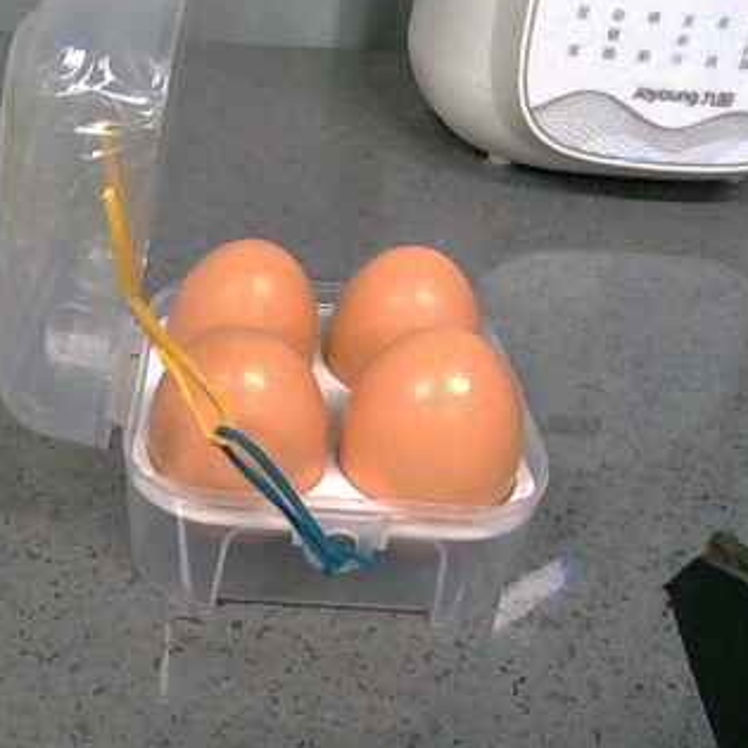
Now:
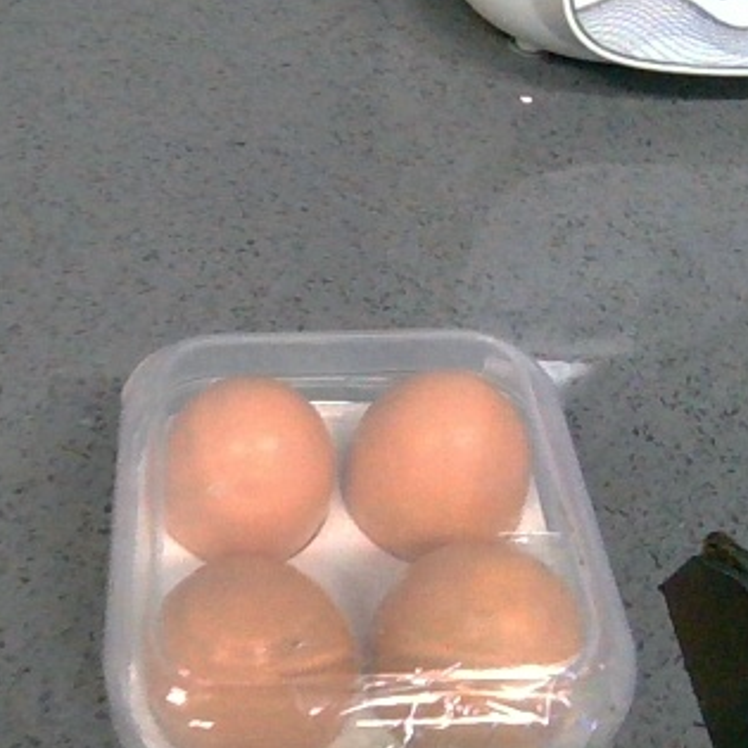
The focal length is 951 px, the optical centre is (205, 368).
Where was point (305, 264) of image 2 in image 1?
hidden
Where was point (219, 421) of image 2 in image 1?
[223, 258]
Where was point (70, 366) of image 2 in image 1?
hidden
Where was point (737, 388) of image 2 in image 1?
[674, 366]
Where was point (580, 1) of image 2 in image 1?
[534, 101]
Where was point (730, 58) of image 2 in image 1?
[662, 155]
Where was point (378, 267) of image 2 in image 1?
hidden
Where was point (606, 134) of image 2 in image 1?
[563, 215]
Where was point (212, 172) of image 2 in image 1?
[228, 215]
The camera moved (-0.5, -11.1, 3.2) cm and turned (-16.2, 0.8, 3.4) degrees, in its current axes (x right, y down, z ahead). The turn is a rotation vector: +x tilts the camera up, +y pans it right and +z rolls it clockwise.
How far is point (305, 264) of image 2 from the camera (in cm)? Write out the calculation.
Match in image 1: hidden, so can't triangulate
Estimated depth ≈ 32.5 cm
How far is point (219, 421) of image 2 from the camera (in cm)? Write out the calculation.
Match in image 1: (223, 258)
Lens distortion: small
Without the rotation = (223, 258) rotated by (16.2, -0.8, -3.4) degrees = (195, -32)
Parallax in y = -32 − 421 = -453 px
Pixels from centre = -32 − 368 = -400 px
Depth = (focal length × move down − pixels from centre × move ahead) / parallax = (951 × (-11.1) − (-400) × 3.2) / (-453) = (-10556.1 − (-1280)) / (-453) = -9276.1 / (-453) = 20.5 cm
